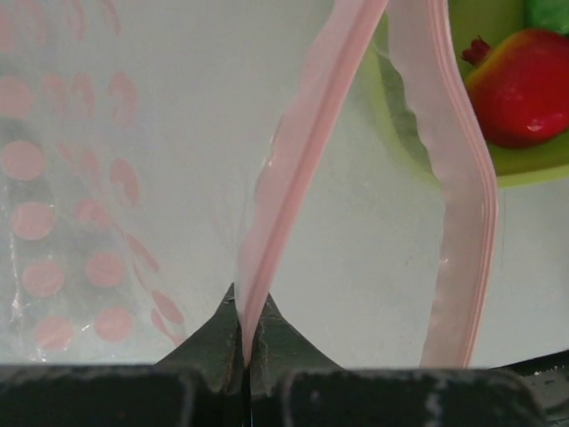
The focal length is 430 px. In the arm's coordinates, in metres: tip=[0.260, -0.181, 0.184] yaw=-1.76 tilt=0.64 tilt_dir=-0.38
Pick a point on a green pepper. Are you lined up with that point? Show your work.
Green pepper: pixel (559, 22)
Going straight down, the gripper lands at: (219, 207)
Error right in the picture ≈ 0.228 m
Error up in the picture ≈ 0.126 m
Picture right, in the arm's axes = (cos(yaw), sin(yaw)) = (cos(-1.76), sin(-1.76)) = (-0.188, -0.982)
Picture up, in the arm's axes = (-sin(yaw), cos(yaw)) = (0.982, -0.188)
Move = error right × picture right + error up × picture up = 0.228 × (-0.188, -0.982) + 0.126 × (0.982, -0.188) = (0.081, -0.248) m
Target = tip + move = (0.260, -0.181) + (0.081, -0.248) = (0.341, -0.429) m
Distance to move = √(0.081² + (-0.248)²) = 0.261 m
Lined up (within 0.02 m)? 0.261 ≥ 0.02, so no
